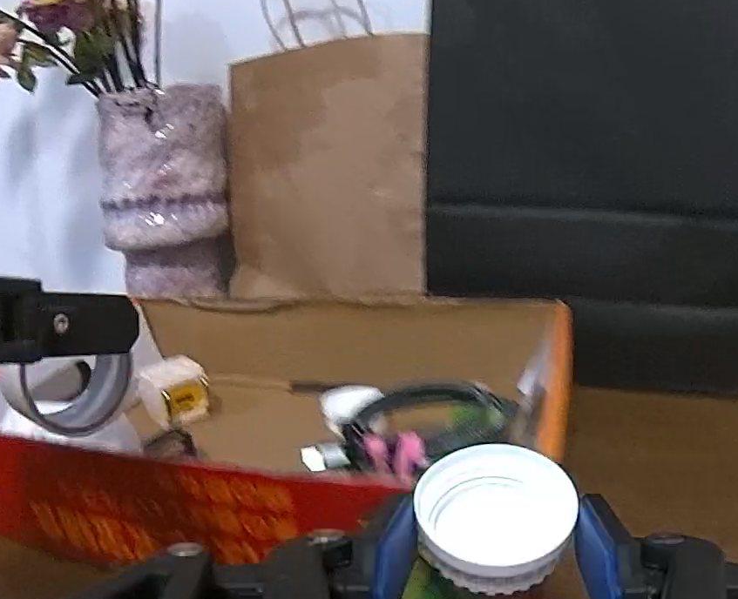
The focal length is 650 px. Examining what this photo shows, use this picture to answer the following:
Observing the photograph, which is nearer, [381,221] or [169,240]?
[381,221]

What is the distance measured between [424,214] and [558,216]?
95 mm

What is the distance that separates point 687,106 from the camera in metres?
0.369

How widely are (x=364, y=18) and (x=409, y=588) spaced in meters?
0.496

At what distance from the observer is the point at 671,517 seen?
271 millimetres

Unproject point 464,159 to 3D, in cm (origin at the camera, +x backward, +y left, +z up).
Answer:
(-44.2, -6.4, 9.8)

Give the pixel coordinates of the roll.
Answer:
(69, 399)

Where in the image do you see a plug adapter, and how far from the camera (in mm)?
(173, 394), 410 mm

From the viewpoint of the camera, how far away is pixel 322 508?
8.42 inches

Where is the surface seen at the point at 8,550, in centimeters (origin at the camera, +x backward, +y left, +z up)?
(-28.2, 19.5, -12.2)

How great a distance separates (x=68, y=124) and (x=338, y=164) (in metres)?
0.430

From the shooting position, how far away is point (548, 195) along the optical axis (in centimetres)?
42.3

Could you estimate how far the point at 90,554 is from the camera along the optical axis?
0.268 meters

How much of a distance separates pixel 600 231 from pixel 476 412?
17.5 cm

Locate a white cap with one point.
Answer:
(348,403)

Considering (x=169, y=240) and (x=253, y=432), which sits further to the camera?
(x=169, y=240)

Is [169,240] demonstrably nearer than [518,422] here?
No

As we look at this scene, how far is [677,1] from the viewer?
1.171 feet

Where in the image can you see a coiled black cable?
[435,416]

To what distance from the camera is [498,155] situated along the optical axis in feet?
1.416

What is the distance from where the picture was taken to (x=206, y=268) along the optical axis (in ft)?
1.986

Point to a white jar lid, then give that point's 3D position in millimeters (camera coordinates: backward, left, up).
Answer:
[496,516], at (-131, -26, -47)
